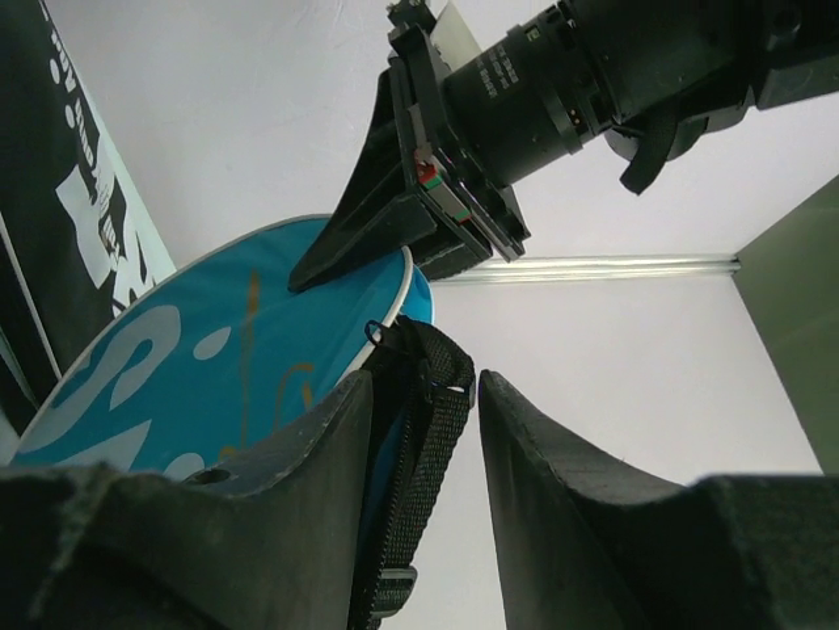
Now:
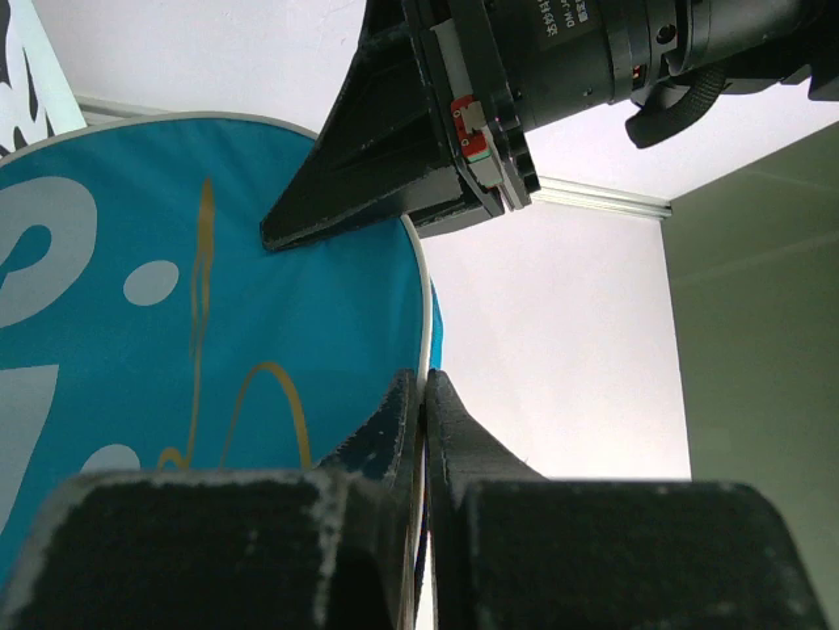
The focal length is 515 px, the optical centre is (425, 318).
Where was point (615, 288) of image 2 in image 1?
[699, 350]
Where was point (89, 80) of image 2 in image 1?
[183, 248]
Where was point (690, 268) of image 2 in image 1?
[789, 322]
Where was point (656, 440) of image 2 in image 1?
hidden
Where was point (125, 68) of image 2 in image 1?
[212, 236]
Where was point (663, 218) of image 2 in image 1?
[734, 272]
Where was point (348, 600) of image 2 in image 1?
on the gripper
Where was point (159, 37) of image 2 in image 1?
[236, 205]
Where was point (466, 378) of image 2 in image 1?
hidden
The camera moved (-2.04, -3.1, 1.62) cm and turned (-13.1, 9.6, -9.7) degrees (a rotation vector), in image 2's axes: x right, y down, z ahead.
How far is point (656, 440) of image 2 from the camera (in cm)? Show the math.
Same point in image 1: hidden, so can't triangulate
Estimated depth ~ 84.6 cm
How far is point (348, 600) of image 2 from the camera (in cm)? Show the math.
Same point in image 1: it moves with the camera, so can't triangulate
Estimated depth ~ 4.0 cm
